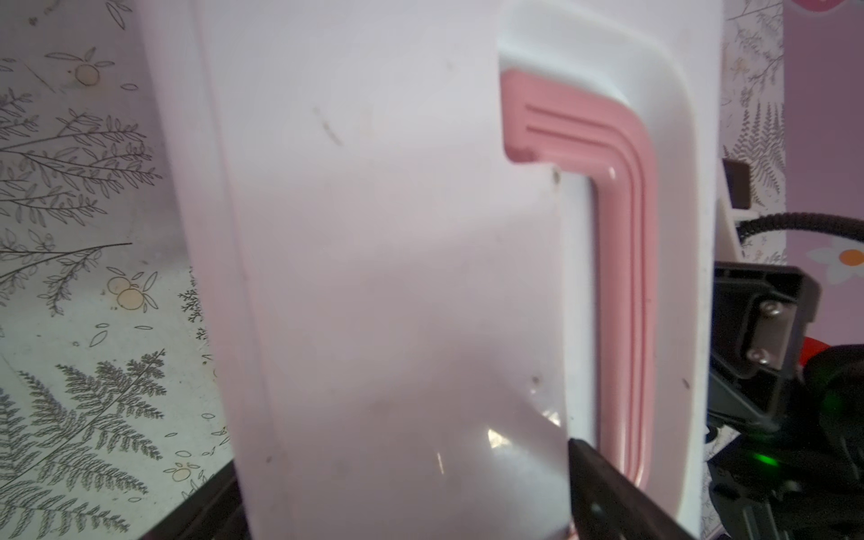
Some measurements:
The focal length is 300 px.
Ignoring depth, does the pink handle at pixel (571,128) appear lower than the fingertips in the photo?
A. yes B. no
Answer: B.
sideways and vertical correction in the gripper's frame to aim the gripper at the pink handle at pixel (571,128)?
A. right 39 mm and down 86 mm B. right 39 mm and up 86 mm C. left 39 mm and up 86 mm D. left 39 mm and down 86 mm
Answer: B.
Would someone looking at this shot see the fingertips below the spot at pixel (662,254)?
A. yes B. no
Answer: A.
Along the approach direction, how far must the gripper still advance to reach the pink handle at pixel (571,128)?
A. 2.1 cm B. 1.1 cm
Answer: A.
